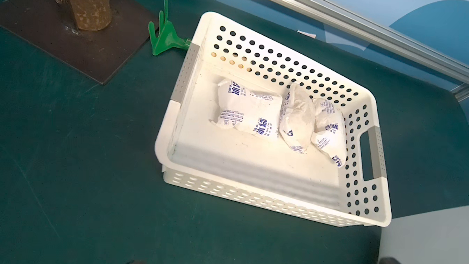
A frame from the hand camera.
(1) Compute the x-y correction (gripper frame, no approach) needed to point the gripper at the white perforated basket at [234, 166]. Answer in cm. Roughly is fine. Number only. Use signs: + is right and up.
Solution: [-4, -10]
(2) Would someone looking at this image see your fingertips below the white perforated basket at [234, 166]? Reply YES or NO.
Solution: YES
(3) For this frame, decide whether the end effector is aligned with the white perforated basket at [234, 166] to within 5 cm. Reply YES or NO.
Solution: NO
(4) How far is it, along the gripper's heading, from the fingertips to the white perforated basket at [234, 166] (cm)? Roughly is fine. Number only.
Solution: 20
